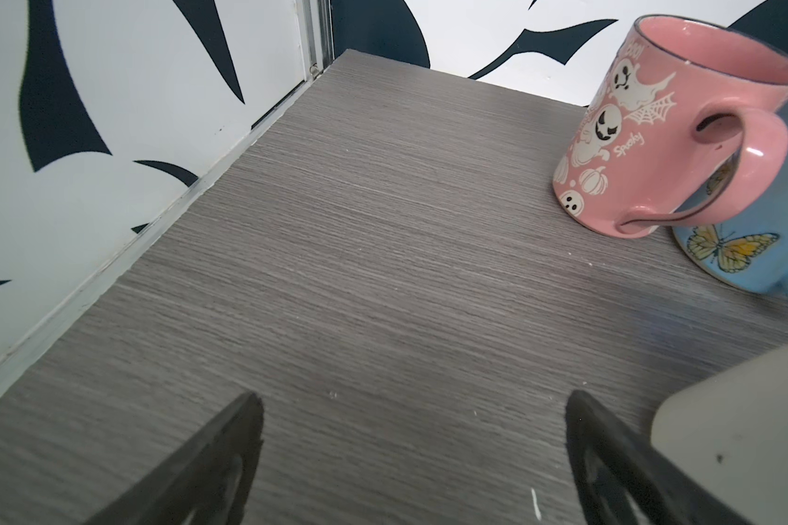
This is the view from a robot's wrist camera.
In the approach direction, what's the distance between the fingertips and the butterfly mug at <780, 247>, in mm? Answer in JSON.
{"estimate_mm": 103}
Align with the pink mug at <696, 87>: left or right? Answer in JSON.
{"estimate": "right"}
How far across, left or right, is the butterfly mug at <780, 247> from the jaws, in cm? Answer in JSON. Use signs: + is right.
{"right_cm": 22.8}
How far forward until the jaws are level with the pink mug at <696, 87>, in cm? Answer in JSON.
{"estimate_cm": 11.0}
